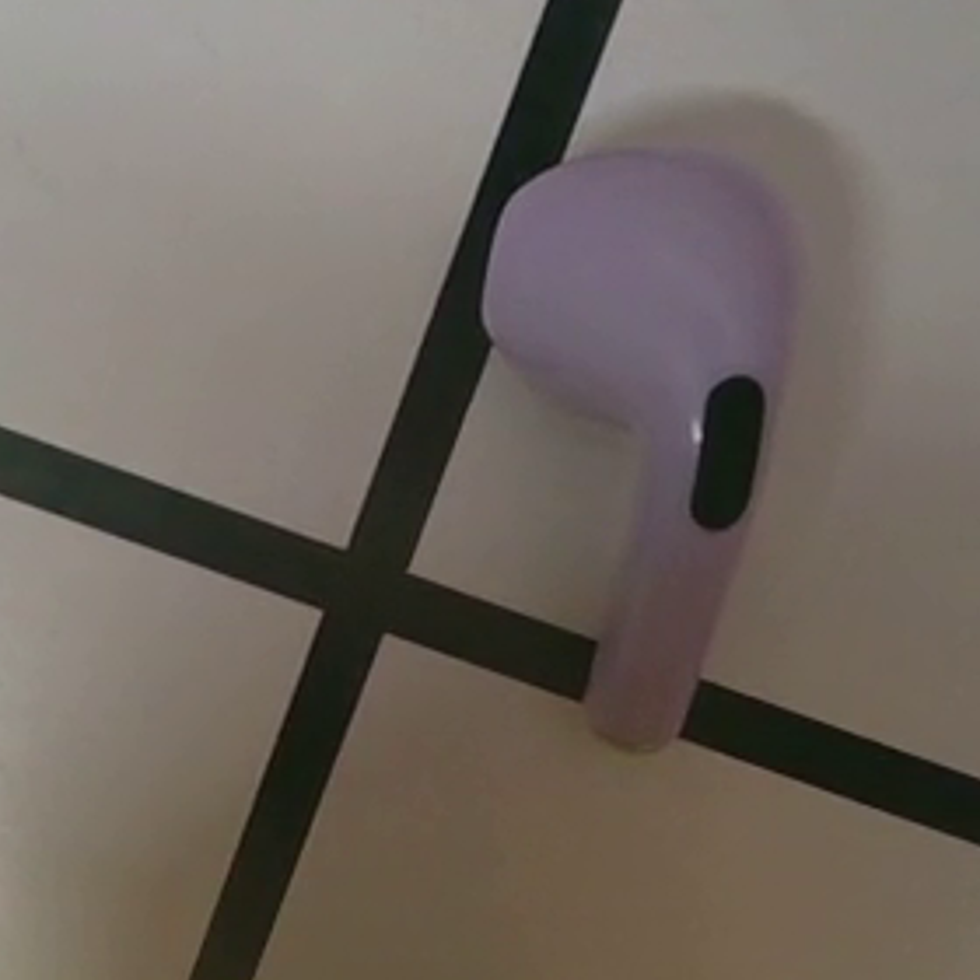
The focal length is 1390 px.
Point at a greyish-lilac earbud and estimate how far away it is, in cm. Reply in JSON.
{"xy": [645, 267], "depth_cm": 6.9}
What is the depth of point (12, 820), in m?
0.089
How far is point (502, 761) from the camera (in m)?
0.086
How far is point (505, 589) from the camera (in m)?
0.084
